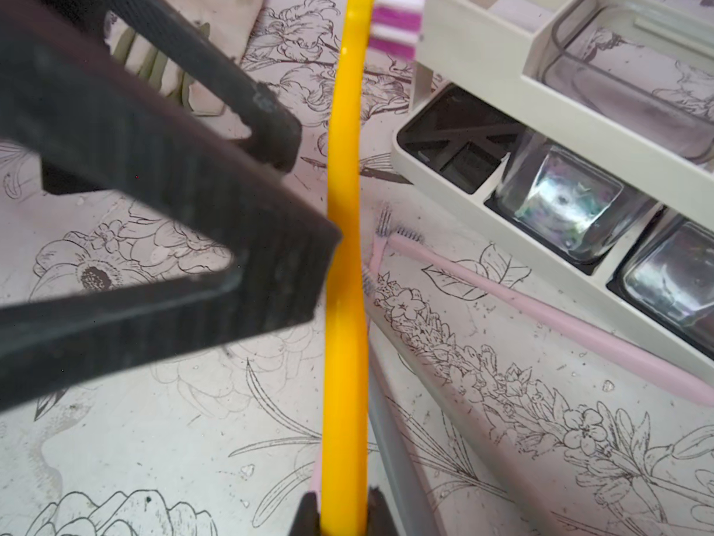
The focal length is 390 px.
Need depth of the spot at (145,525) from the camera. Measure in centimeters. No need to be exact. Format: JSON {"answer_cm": 19}
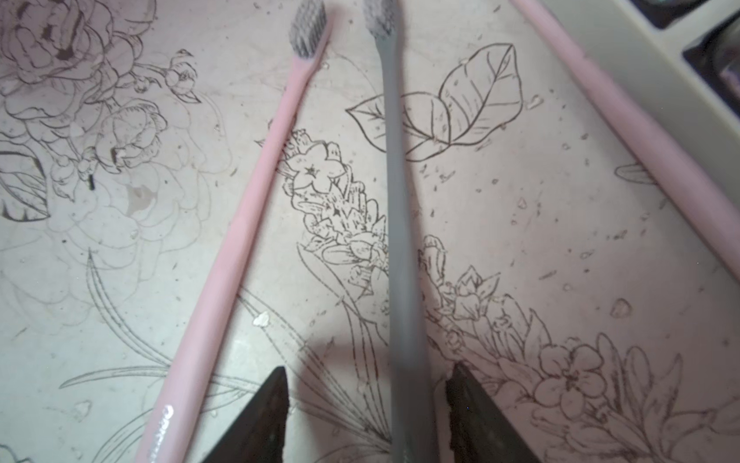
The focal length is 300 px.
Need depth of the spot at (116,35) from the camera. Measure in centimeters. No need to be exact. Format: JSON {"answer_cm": 13}
